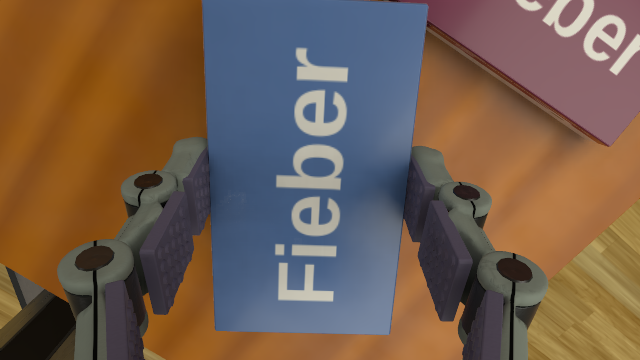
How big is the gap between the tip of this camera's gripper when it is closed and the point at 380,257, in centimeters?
3.7

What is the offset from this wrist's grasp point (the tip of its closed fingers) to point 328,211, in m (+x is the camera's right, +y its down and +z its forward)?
(0.007, 0.008, 0.003)

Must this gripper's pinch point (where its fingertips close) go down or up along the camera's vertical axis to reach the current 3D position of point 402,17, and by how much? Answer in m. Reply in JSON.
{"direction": "up", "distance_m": 0.053}

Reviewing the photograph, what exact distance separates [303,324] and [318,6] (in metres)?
0.113

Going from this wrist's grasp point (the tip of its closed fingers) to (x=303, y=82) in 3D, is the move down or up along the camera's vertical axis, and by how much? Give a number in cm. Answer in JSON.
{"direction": "up", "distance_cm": 3.4}

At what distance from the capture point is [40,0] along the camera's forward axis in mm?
170

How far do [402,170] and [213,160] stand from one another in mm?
64

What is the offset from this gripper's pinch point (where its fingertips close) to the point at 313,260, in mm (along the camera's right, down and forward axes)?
(1, 26, 9)

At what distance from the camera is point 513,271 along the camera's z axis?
93mm

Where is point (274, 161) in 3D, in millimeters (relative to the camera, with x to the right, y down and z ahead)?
(-15, -6, 137)

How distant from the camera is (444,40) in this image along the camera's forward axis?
0.572 feet

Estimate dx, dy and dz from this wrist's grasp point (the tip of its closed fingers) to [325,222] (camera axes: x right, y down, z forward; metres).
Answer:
(0.006, 0.012, 0.004)

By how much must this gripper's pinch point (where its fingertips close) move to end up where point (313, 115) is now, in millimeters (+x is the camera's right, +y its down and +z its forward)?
(2, -24, -7)

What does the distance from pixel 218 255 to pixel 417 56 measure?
0.096 meters

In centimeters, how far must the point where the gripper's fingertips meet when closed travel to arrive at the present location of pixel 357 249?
2.9

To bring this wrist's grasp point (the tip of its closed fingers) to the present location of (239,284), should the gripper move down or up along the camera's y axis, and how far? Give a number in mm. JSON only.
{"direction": "down", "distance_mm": 35}

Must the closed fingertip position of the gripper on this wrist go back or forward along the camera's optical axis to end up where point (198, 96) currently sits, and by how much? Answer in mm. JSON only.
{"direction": "forward", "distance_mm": 44}

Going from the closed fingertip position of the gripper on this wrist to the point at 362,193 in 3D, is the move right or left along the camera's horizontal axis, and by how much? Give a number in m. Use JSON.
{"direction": "right", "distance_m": 0.018}

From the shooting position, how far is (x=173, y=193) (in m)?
0.115

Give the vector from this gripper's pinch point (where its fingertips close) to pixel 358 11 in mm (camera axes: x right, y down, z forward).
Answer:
(15, -54, -17)
